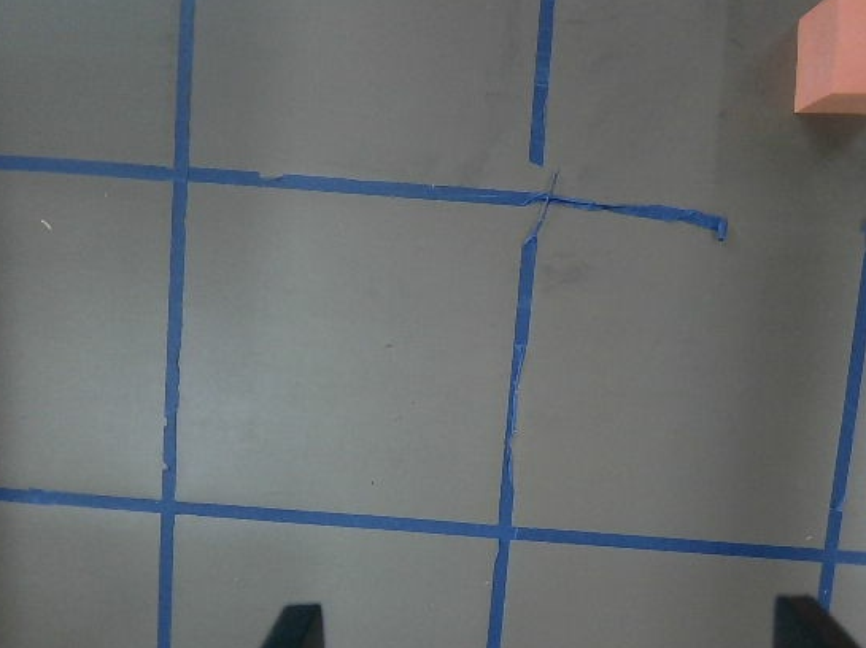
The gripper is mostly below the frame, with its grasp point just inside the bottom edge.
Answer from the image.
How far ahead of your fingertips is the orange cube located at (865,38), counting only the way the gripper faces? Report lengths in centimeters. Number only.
30.7
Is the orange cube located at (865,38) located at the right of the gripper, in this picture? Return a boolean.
true
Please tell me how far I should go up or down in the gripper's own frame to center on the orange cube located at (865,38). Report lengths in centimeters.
21.5 up
